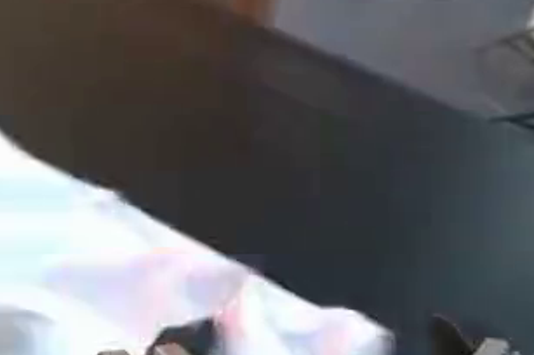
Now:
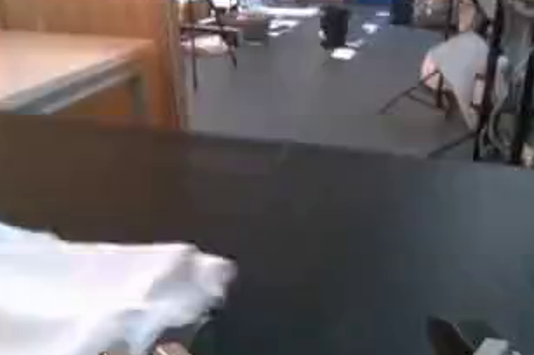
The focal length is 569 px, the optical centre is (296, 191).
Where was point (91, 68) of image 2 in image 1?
out of view
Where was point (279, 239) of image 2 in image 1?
[355, 235]
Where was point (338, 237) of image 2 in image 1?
[438, 257]
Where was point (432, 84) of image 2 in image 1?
out of view
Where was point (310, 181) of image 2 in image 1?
[413, 152]
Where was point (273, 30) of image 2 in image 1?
out of view
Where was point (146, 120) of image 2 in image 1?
out of view
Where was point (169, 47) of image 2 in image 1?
out of view
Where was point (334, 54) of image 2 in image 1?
out of view
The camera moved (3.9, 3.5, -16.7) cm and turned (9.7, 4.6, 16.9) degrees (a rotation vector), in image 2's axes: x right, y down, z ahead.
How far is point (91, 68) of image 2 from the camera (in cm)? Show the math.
In image 1: out of view, so can't triangulate
Depth ~ 111.9 cm
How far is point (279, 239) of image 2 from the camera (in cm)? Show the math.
In image 1: (355, 235)
Lens distortion: small
With the camera's turn undone = (355, 235) rotated by (-9.7, -4.6, -16.9) degrees = (335, 319)
Disparity in y = 319 - 239 = 80 px
Pixels from centre = 319 - 191 = 128 px
Depth = (focal length * move down - pixels from centre * move ahead) / disparity = (569 * 3.5 - 128 * (-16.7)) / 80 = (1991.5 - (-2137.6)) / 80 = 4129.1 / 80 = 51.6 cm
